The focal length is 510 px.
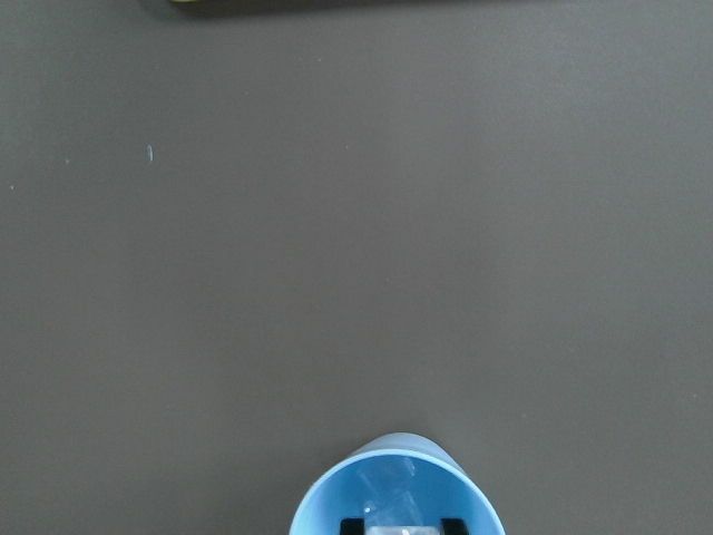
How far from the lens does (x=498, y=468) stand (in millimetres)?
253

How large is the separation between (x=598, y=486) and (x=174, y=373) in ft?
0.73

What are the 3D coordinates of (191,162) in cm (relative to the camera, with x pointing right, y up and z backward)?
(-9.4, 5.9, -29.2)

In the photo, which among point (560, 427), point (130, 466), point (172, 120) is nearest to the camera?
point (560, 427)

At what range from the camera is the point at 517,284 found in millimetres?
262

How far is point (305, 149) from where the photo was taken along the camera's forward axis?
0.28m

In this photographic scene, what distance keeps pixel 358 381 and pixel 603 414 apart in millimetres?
121

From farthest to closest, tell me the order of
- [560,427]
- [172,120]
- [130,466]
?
[172,120] → [130,466] → [560,427]

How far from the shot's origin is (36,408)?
285 mm

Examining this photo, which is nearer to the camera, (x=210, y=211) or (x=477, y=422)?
(x=477, y=422)

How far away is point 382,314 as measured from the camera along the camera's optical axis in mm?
269

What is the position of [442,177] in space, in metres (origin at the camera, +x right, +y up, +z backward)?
(0.045, 0.047, -0.273)

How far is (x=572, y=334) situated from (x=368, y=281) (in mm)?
106

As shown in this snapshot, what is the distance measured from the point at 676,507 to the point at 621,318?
0.299ft

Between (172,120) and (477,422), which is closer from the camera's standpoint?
(477,422)

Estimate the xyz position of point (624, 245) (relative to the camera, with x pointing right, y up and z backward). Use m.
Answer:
(0.134, 0.010, -0.258)

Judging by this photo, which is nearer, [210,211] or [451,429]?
[451,429]

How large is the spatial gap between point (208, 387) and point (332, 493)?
9.3 centimetres

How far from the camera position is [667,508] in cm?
24.2

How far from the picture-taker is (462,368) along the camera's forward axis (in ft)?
0.85

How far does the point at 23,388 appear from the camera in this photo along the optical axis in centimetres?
28.7

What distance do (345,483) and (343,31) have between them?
9.41 inches

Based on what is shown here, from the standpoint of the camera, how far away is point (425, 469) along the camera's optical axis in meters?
0.25
